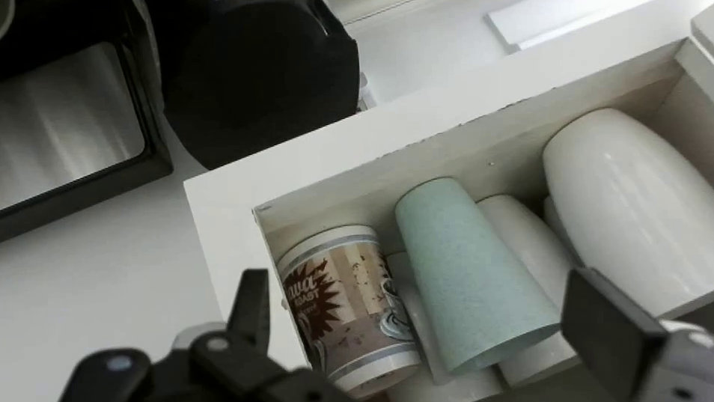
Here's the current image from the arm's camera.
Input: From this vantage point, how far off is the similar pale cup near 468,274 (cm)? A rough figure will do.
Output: 37 cm
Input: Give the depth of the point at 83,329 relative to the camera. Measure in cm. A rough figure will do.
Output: 64 cm
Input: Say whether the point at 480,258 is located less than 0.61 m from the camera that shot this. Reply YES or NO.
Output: YES
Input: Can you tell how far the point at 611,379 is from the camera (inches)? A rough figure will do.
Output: 5 in
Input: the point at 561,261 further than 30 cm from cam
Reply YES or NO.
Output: YES
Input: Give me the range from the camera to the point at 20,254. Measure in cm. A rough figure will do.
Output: 67 cm
